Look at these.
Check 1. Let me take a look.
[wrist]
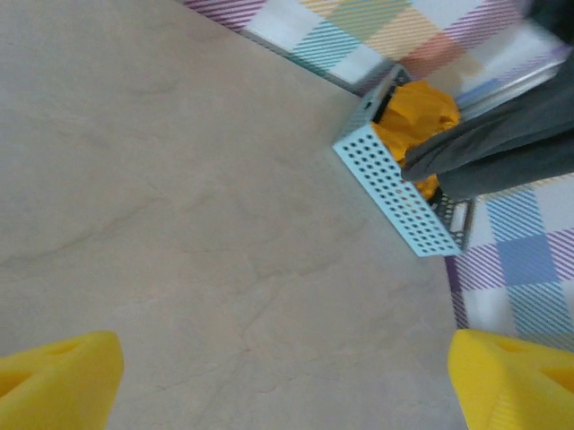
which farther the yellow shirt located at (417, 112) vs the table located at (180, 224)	The yellow shirt
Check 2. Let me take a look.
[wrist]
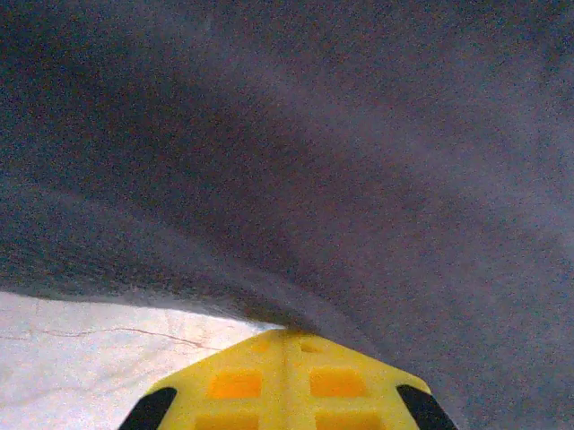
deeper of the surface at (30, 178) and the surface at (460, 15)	The surface at (460, 15)
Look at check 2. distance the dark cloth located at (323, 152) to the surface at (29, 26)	81 millimeters
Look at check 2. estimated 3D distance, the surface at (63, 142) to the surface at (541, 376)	236 millimeters
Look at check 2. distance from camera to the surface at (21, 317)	92 millimeters
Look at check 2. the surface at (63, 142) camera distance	88 millimeters
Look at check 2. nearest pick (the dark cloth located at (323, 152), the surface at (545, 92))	The dark cloth located at (323, 152)
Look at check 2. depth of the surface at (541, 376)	182 millimeters
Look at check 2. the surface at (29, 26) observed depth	78 millimeters
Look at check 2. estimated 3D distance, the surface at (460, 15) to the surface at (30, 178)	140 millimeters
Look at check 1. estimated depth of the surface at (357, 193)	579 millimeters
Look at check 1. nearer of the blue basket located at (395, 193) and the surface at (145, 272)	The surface at (145, 272)
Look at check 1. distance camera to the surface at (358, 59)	595 millimeters
